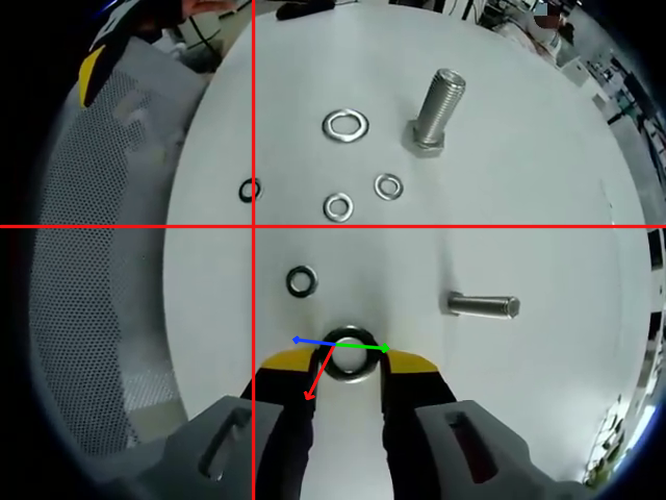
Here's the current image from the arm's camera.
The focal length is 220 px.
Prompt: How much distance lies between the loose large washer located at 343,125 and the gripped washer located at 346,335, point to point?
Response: 15.0 cm

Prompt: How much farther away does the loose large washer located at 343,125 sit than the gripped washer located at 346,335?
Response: 2.7 cm

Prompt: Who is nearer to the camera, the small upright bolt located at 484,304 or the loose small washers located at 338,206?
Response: the small upright bolt

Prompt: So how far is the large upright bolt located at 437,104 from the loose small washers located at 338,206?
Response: 9.4 cm

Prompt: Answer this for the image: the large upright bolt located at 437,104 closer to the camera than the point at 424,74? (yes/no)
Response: yes

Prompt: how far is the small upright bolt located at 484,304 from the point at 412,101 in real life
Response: 17.4 cm

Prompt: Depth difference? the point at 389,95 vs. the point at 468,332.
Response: 3.4 cm

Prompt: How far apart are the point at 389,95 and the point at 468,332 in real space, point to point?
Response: 20.1 cm

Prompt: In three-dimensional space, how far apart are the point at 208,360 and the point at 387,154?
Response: 19.7 cm

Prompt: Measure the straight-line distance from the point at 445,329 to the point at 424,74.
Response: 24.2 cm

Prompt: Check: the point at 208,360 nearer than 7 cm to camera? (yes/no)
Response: no

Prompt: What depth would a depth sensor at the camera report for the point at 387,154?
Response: 14.5 cm

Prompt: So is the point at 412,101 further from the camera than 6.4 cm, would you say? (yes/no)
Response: yes

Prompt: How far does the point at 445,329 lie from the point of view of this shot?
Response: 12.3 cm

